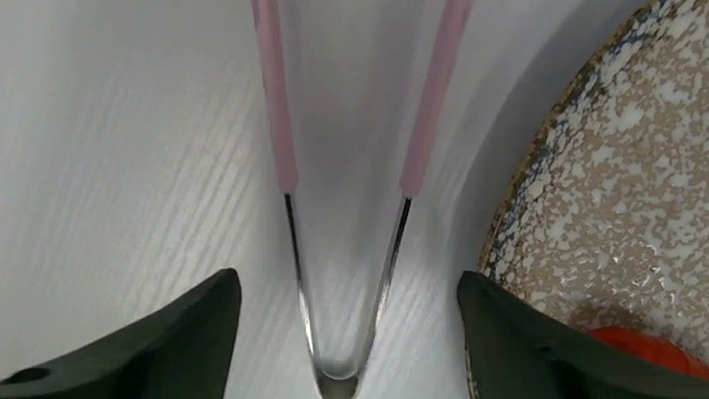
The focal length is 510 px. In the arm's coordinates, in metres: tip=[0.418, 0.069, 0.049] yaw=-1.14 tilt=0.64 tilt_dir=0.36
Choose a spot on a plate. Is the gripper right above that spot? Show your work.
Plate: pixel (632, 222)
Going straight down, the gripper lands at: (349, 250)
Gap right in the image: about 0.101 m
Gap up in the image: about 0.012 m
Image right, in the arm's axes = (cos(yaw), sin(yaw)) = (cos(-1.14), sin(-1.14)) = (0.418, -0.909)
Image up, in the arm's axes = (-sin(yaw), cos(yaw)) = (0.909, 0.418)
Move = gap right * image right + gap up * image up = 0.101 * (0.418, -0.909) + 0.012 * (0.909, 0.418) = (0.053, -0.087) m
New position = tip + move = (0.418, 0.069) + (0.053, -0.087) = (0.471, -0.018) m
Distance to move = sqrt(0.053^2 + (-0.087)^2) = 0.102 m
Lined up (within 0.02 m)? 0.102 >= 0.02, so no
